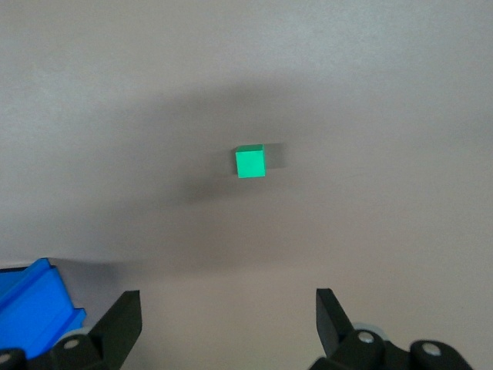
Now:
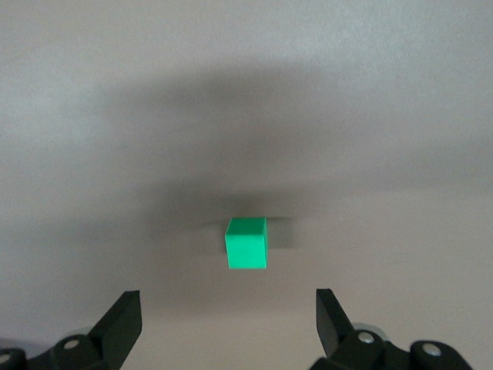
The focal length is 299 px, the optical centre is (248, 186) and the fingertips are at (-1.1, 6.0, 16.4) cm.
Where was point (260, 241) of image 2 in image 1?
[260, 155]
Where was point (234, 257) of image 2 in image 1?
[242, 169]
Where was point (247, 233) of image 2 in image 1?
[251, 150]
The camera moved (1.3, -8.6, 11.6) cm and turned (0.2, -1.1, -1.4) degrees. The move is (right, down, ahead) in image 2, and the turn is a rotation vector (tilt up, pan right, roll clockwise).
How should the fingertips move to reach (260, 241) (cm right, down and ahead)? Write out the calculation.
Match in image 1: (260, 155)
Lens distortion: small
With the camera's turn undone = (260, 155) rotated by (-0.2, 1.1, 1.4) degrees = (266, 156)
Disparity in y = 156 - 241 = -85 px
Pixels from centre = 156 - 186 = -30 px
Depth = (focal length * move down - pixels from centre * move ahead) / disparity = (299 * (-8.6) - (-30) * 11.6) / (-85) = (-2571.4 - (-348)) / (-85) = -2223.4 / (-85) = 26.2 cm
Right of the camera = (x - centre x) * depth / focal length = (260 - 248) * 26.2 / 299 = 1.1 cm
Down from the camera = (y - centre y) * depth / focal length = (241 - 186) * 26.2 / 299 = 4.8 cm
Offset = (right, down, depth) - fingertips = (1.1, 4.8, 26.2) - (-1.1, 6.0, 16.4) = (2.2, -1.2, 9.8) cm
Between the fingers? no
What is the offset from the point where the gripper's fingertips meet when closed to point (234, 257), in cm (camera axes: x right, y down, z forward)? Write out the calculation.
Match in image 1: (242, 169)
Lens distortion: small
With the camera's turn undone = (242, 169) rotated by (-0.2, 1.1, 1.4) degrees = (248, 170)
Disparity in y = 170 - 257 = -87 px
Pixels from centre = 170 - 186 = -16 px
Depth = (focal length * move down - pixels from centre * move ahead) / disparity = (299 * (-8.6) - (-16) * 11.6) / (-87) = (-2571.4 - (-185.6)) / (-87) = -2385.8 / (-87) = 27.4 cm
Right of the camera = (x - centre x) * depth / focal length = (234 - 248) * 27.4 / 299 = -1.3 cm
Down from the camera = (y - centre y) * depth / focal length = (257 - 186) * 27.4 / 299 = 6.5 cm
Offset = (right, down, depth) - fingertips = (-1.3, 6.5, 27.4) - (-1.1, 6.0, 16.4) = (-0.2, 0.5, 11.0) cm
Between the fingers? no
